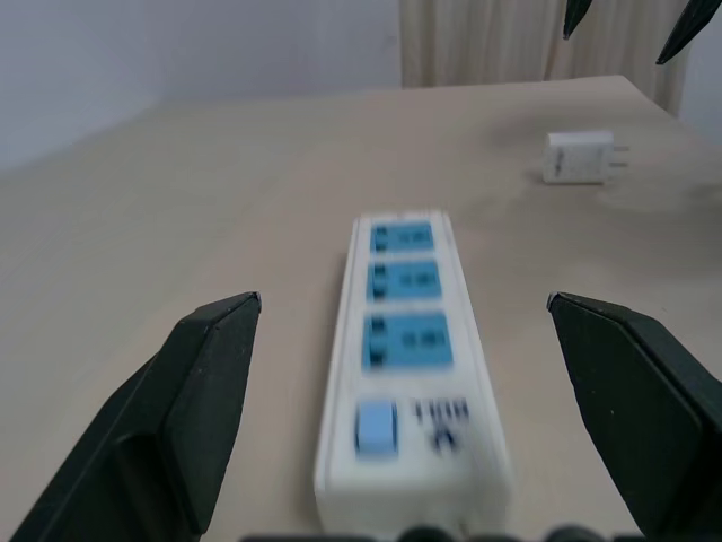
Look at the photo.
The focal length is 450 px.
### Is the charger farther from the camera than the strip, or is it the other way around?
charger

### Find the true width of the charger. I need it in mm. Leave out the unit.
46

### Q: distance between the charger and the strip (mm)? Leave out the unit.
249

